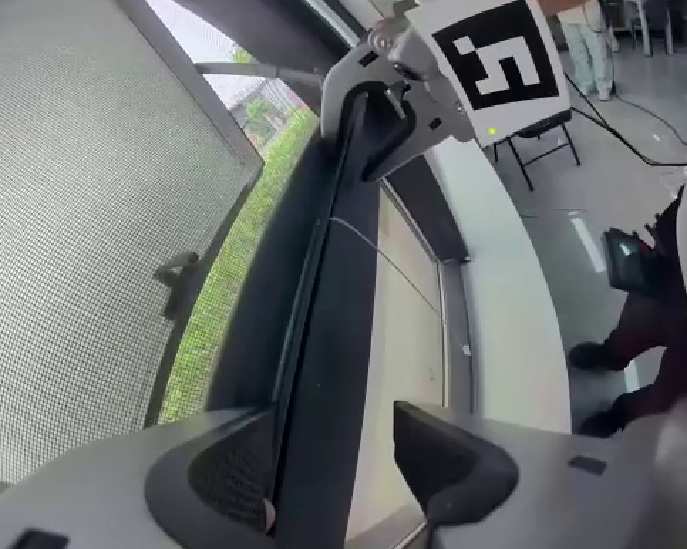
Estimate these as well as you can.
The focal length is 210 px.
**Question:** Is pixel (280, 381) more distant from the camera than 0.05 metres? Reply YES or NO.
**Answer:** YES.

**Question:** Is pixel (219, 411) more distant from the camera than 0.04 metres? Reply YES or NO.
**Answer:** YES.

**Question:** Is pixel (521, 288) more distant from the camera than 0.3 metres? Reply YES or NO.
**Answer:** YES.

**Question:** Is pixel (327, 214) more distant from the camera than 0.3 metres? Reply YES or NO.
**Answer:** NO.

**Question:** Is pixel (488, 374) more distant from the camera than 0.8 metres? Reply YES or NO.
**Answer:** NO.

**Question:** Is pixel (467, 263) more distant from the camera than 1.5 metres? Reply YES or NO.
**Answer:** NO.

